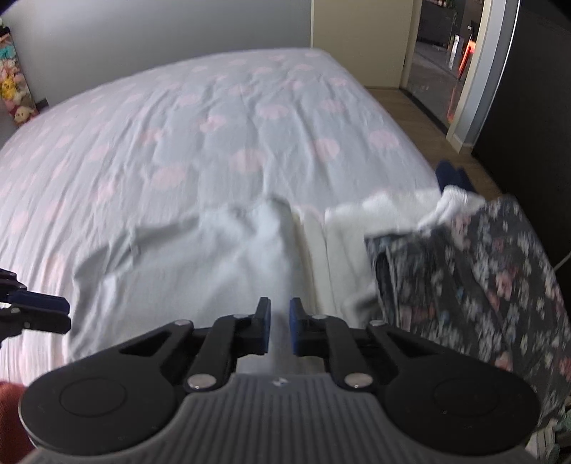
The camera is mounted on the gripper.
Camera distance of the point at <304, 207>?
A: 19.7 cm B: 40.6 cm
B

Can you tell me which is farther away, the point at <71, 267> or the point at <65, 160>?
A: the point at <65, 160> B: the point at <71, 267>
A

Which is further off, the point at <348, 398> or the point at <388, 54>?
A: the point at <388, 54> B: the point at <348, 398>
A

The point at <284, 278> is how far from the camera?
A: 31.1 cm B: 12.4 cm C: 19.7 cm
C

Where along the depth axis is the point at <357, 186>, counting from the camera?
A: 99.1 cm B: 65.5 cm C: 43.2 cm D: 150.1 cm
C

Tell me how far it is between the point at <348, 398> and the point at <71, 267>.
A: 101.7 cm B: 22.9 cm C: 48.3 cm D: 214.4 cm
C

